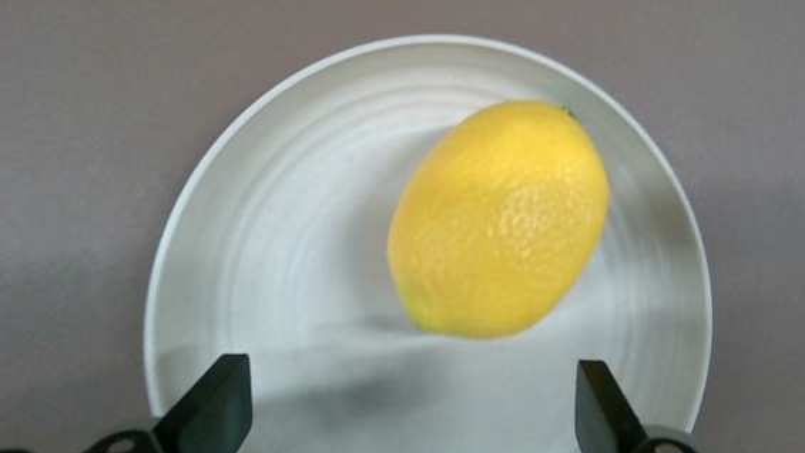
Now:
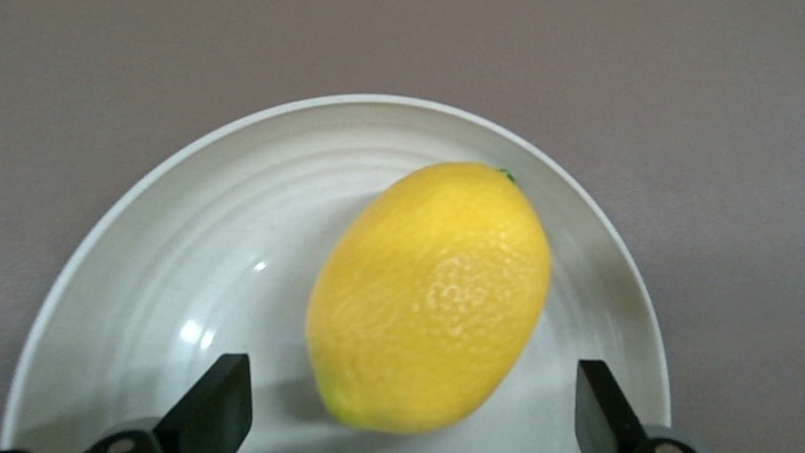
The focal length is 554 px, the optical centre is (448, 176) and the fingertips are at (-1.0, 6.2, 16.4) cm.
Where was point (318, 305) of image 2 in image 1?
[401, 228]
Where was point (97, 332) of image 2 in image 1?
[208, 247]
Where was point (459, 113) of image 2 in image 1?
[523, 52]
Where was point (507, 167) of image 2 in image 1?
[568, 104]
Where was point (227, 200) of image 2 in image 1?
[311, 133]
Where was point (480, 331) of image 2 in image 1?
[546, 254]
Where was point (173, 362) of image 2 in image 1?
[270, 275]
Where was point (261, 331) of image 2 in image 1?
[344, 250]
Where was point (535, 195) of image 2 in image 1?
[593, 131]
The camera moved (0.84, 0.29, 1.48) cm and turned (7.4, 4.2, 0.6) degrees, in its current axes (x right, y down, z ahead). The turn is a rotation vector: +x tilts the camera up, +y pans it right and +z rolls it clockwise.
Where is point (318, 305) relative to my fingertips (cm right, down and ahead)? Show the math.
Same point in image 1: (401, 228)
Lens distortion: small
With the camera's turn undone = (401, 228) rotated by (-7.4, -4.2, -0.6) degrees = (359, 303)
Shift in x = 359 - 318 = 41 px
Pixels from centre = 359 - 448 = -89 px
Depth = (focal length * move right - pixels from centre * move ahead) / shift = (554 * 0.84 - (-89) * 1.48) / 41 = (465.36 - (-131.72)) / 41 = 597.08 / 41 = 14.6 cm
Right of the camera = (x - centre x) * depth / focal length = (318 - 448) * 14.6 / 554 = -3.4 cm
Down from the camera = (y - centre y) * depth / focal length = (305 - 176) * 14.6 / 554 = 3.4 cm
From the fingertips = (right, down, depth) - fingertips = (-3.4, 3.4, 14.6) - (-1.0, 6.2, 16.4) = (-2.4, -2.8, -1.8) cm
Between the fingers? no
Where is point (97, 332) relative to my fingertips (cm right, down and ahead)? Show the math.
Same point in image 1: (208, 247)
Lens distortion: small
With the camera's turn undone = (208, 247) rotated by (-7.4, -4.2, -0.6) degrees = (152, 328)
Shift in x = 152 - 97 = 55 px
Pixels from centre = 152 - 448 = -296 px
Depth = (focal length * move right - pixels from centre * move ahead) / shift = (554 * 0.84 - (-296) * 1.48) / 55 = (465.36 - (-438.08)) / 55 = 903.44 / 55 = 16.4 cm
Right of the camera = (x - centre x) * depth / focal length = (97 - 448) * 16.4 / 554 = -10.4 cm
Down from the camera = (y - centre y) * depth / focal length = (332 - 176) * 16.4 / 554 = 4.6 cm
From the fingertips = (right, down, depth) - fingertips = (-10.4, 4.6, 16.4) - (-1.0, 6.2, 16.4) = (-9.4, -1.6, 0.0) cm
Between the fingers? no
